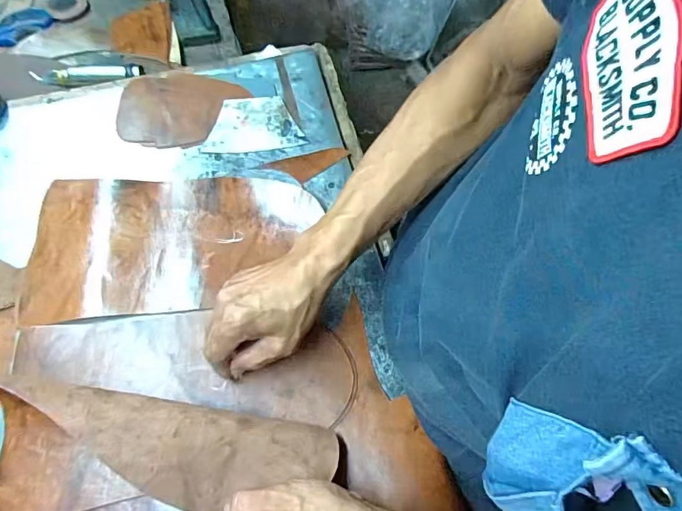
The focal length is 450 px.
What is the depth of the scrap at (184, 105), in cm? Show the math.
Opposite edges: (117, 132), (252, 96)
True size parallel to the image plane ≈ 17.1 cm
Size in pixels = √((252 - 117)² + (132 - 96)²) = 140 px
Distance = focal length × true size / size in pixels = 450 × 17.1 / 140 = 55.0 cm
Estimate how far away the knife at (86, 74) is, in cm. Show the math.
Opposite edges: (36, 80), (143, 69)
True size parallel to the image plane ≈ 13.9 cm
Size in pixels = √((143 - 36)² + (80 - 69)²) = 108 px
Distance = focal length × true size / size in pixels = 450 × 13.9 / 108 = 57.9 cm
